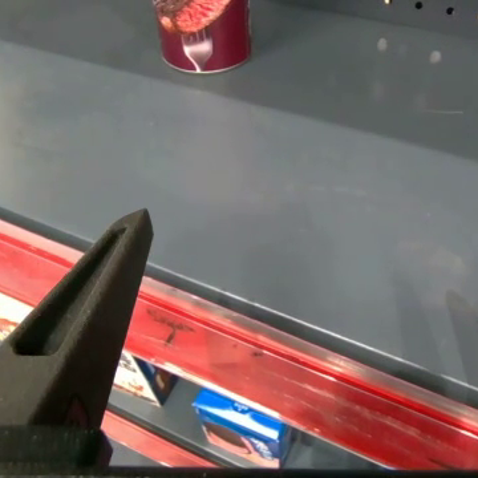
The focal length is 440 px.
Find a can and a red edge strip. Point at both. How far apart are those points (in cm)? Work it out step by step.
Can: at (205, 25), depth ≈ 27.0 cm
Red edge strip: at (340, 400), depth ≈ 17.0 cm
Difference in the image plane ≈ 21.0 cm
Depth difference = 27.0 - 17.0 = 10.0 cm
Straight-line distance = sqrt(difference in the image plane^2 + depth difference^2) = sqrt(21.0^2 + 10.0^2) = 23.3 cm
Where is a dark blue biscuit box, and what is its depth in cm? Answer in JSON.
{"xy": [240, 429], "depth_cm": 43.3}
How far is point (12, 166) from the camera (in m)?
0.23
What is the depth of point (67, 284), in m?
0.09
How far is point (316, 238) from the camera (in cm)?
20.0
